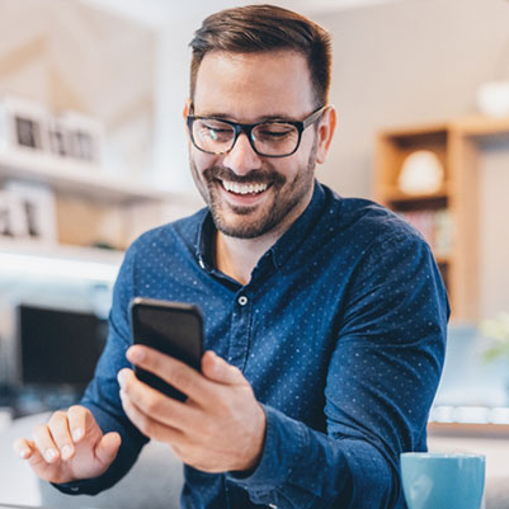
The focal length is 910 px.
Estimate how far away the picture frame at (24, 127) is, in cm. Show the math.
Edges: (25, 100), (25, 148)
Real span: about 21.6 cm
Span in the image = 148 - 100 = 48 px
Depth = focal length * real span / span in the image = 910 * 21.6 / 48 = 409.5 cm
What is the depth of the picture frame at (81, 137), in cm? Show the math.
Edges: (78, 112), (78, 160)
Real span: about 22.9 cm
Span in the image = 160 - 112 = 48 px
Depth = focal length * real span / span in the image = 910 * 22.9 / 48 = 434.1 cm
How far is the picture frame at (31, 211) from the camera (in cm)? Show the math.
Edges: (31, 184), (31, 238)
Real span: about 25.1 cm
Span in the image = 238 - 184 = 54 px
Depth = focal length * real span / span in the image = 910 * 25.1 / 54 = 423.0 cm
